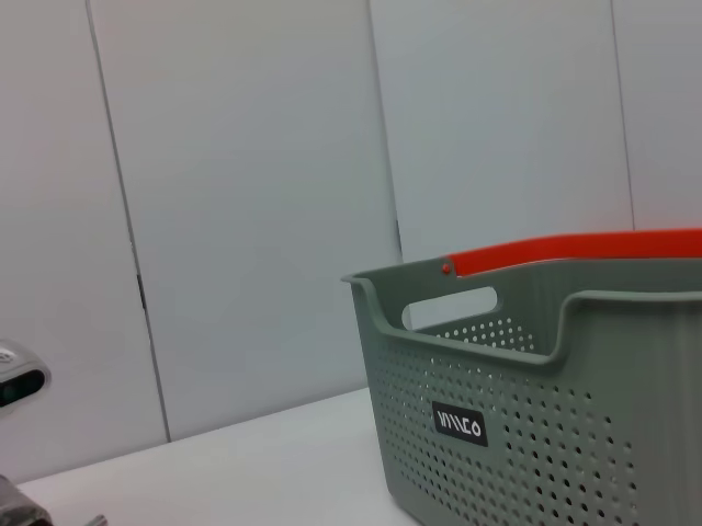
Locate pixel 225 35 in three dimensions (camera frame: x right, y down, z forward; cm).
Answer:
(-17.3, -29.9, 87.3)

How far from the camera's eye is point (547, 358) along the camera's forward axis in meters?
0.345

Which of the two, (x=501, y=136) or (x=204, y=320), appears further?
(x=204, y=320)

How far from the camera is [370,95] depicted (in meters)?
0.947

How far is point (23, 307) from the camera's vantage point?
80.4 centimetres

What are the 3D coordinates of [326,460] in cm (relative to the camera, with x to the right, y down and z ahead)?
(-3.3, 20.6, 70.0)

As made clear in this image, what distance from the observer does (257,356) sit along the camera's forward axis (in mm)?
905

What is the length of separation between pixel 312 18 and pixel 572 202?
456 millimetres

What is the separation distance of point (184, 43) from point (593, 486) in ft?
2.410

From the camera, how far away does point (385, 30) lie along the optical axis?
35.92 inches

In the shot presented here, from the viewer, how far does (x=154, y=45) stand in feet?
2.769

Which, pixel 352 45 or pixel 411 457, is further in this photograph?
pixel 352 45

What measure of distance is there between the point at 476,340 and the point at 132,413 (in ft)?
1.537

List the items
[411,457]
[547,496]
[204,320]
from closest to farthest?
[547,496] → [411,457] → [204,320]

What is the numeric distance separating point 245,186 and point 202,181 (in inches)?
2.21

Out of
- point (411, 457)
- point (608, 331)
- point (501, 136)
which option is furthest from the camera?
point (501, 136)

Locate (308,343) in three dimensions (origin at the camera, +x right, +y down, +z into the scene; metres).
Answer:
(-0.069, 0.111, 0.929)

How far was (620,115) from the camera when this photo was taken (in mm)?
610

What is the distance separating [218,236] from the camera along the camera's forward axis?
884mm

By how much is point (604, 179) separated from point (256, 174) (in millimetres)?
456

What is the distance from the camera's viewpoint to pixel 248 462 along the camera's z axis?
72.8cm

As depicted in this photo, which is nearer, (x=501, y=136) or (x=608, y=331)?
(x=608, y=331)

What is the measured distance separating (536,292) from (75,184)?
56.1cm
